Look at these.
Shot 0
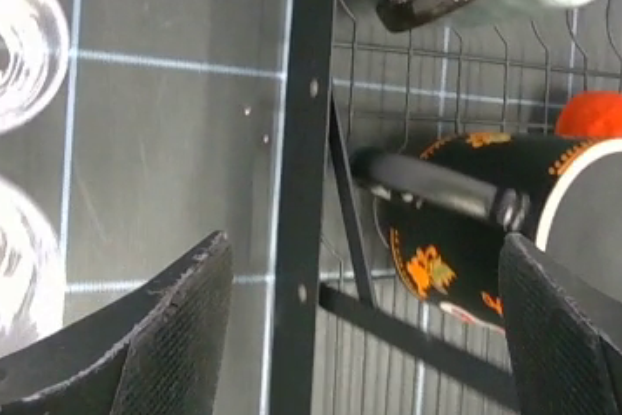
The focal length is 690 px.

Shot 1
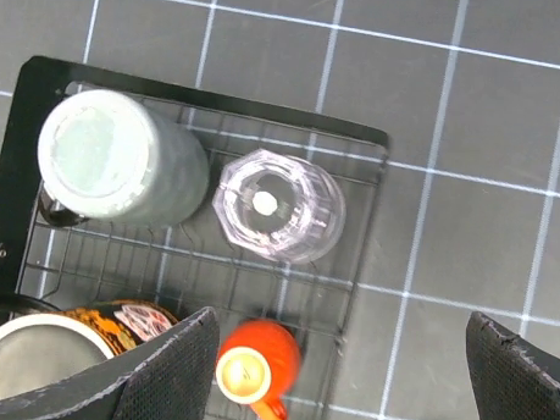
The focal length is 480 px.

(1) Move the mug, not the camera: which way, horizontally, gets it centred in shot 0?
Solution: left
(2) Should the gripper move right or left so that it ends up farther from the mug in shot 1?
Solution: right
